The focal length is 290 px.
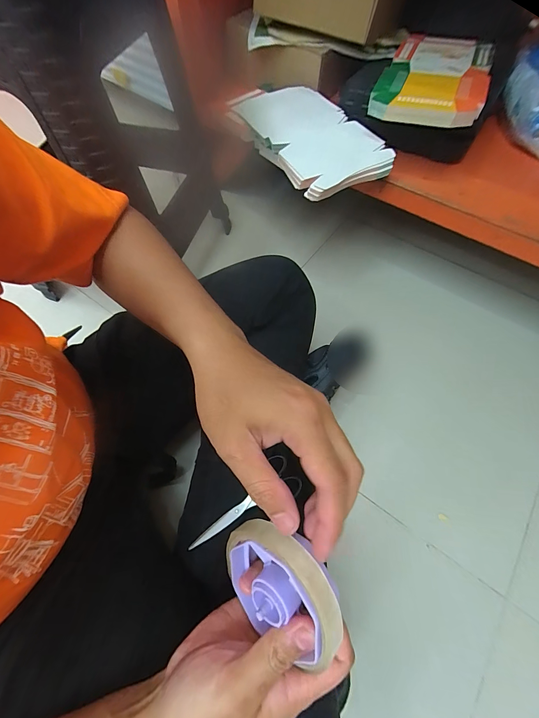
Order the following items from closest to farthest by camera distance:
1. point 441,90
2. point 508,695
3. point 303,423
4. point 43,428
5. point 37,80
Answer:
point 303,423 < point 43,428 < point 37,80 < point 508,695 < point 441,90

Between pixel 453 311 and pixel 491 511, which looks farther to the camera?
pixel 453 311

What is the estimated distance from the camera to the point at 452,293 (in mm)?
682

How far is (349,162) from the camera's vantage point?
0.663 metres

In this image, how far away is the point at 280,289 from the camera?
0.402 metres

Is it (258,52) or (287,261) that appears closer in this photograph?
(287,261)

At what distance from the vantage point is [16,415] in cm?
23.0

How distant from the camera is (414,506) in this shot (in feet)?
1.669

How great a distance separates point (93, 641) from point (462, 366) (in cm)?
72.2

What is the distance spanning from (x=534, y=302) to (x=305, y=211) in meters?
0.573

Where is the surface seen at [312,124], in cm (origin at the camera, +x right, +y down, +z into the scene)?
(9.4, -52.1, 65.3)

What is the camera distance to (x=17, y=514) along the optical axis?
22.7cm

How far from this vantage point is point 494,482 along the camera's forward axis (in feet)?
1.739

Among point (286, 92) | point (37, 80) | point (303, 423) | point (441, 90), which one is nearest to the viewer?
point (303, 423)

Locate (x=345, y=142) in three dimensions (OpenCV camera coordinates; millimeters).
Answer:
(163, -465, 633)

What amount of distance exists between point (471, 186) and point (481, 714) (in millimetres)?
866

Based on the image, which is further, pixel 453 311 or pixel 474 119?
pixel 453 311

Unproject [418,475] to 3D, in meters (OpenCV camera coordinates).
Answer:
(0.273, 0.214, 0.540)

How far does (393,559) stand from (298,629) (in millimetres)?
380

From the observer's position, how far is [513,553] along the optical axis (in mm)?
471

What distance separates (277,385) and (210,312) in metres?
0.095

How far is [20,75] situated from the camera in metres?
0.313

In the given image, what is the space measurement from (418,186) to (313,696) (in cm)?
72.7
